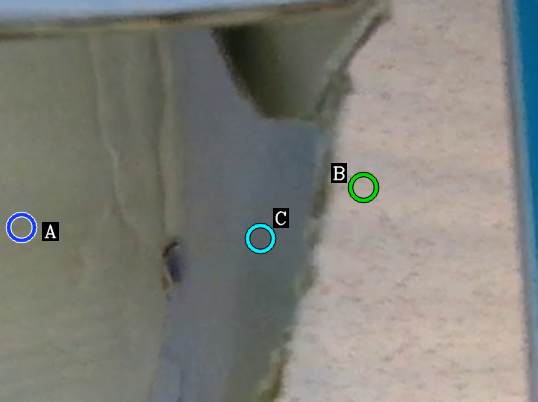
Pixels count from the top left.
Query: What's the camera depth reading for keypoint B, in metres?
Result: Its depth is about 0.445 meters.
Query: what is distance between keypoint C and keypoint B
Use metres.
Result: Estimated: 0.376 meters.
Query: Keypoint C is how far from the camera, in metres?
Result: Around 0.074 meters.
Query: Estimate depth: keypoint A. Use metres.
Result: It's roughly 0.307 meters from the lens.
